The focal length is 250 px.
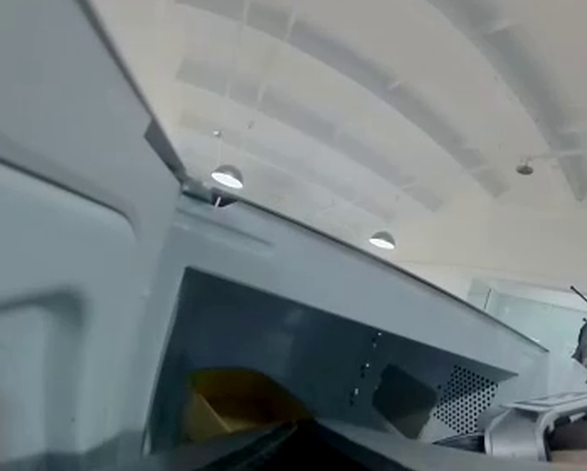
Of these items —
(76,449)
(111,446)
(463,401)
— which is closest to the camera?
(76,449)

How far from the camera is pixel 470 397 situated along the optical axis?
0.194 m

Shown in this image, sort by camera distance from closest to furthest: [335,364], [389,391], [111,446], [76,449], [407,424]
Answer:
[76,449] < [111,446] < [407,424] < [389,391] < [335,364]

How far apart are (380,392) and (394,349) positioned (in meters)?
0.069

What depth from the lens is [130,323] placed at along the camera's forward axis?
0.221 feet

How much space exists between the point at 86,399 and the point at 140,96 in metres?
0.070

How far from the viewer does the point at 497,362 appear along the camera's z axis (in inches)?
5.87

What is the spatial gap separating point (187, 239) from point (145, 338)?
0.043 metres

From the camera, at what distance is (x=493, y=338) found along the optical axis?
0.479ft

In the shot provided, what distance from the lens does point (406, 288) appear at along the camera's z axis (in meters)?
0.124

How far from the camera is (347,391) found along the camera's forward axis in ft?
1.200

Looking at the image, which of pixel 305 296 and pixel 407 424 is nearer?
pixel 305 296

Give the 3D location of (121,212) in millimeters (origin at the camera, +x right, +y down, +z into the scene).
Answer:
(-37, -6, 51)

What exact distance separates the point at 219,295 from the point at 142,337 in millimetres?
259

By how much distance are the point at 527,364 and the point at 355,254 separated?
0.218 meters

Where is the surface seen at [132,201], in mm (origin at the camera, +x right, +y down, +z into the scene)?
(-36, -9, 54)

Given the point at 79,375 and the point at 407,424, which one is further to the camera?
the point at 407,424

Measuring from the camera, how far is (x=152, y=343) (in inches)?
3.47

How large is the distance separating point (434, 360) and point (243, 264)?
282 millimetres

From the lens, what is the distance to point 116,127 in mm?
40

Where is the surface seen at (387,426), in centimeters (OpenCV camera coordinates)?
(13.1, 25.1, 26.7)

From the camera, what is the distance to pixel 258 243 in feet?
0.349

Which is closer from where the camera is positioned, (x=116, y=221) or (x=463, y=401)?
(x=116, y=221)
